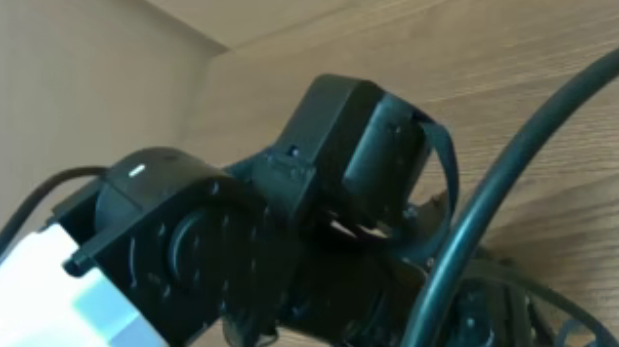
* **shallower of the surface at 180,65 and the surface at 217,221:** The surface at 217,221.
* **shallower of the surface at 45,232 and the surface at 84,38:** The surface at 45,232.
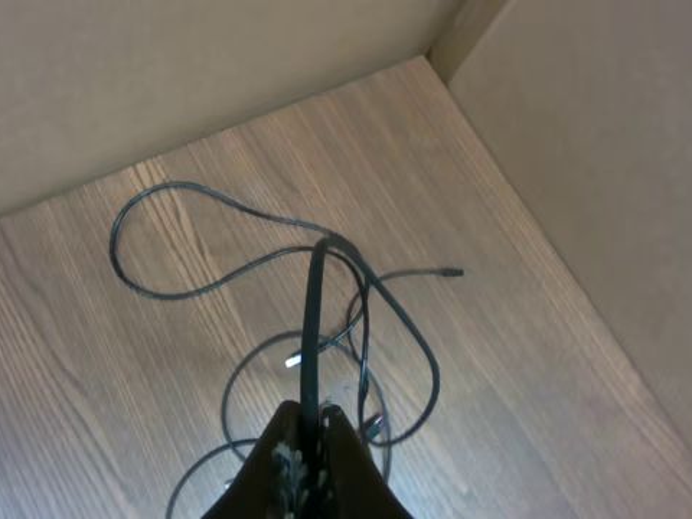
* **shallower of the surface at 395,387 and the surface at 346,126:** The surface at 395,387.
